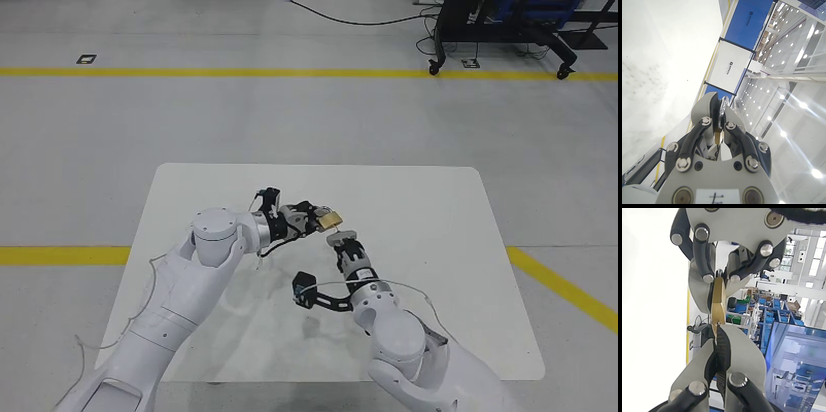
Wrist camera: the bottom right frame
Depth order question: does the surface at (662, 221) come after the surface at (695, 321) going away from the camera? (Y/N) N
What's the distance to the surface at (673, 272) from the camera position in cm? roughly 40.9 cm
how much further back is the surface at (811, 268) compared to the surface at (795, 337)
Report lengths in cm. roughly 569.5 cm
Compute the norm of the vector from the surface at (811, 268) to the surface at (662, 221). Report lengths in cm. roughly 846.8 cm
